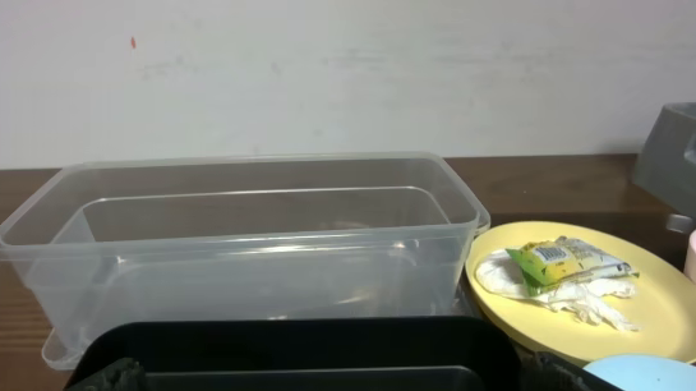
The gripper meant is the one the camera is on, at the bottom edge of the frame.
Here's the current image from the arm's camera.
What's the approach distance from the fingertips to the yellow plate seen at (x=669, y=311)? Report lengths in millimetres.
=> Approx. 200 millimetres.
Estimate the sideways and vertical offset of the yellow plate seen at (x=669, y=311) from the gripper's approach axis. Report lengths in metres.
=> Right 0.275 metres, down 0.133 metres.
